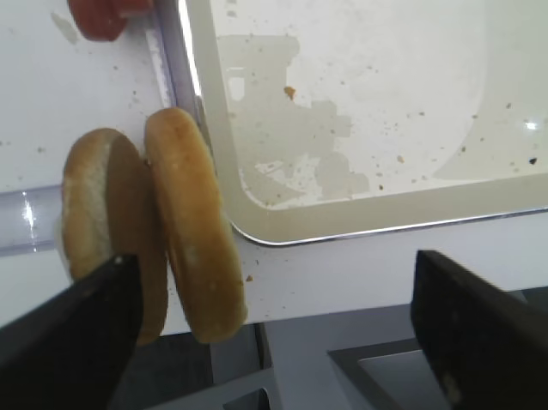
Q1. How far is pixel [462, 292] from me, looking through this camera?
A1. 9.4 cm

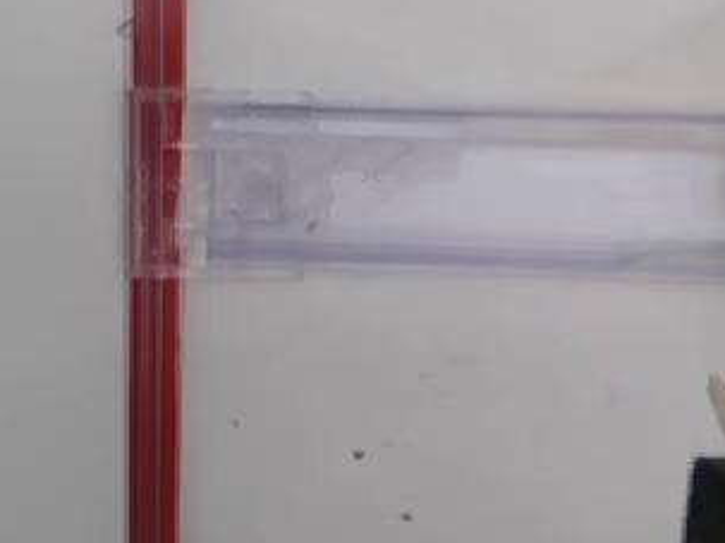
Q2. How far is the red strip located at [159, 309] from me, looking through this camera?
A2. 24.4 cm

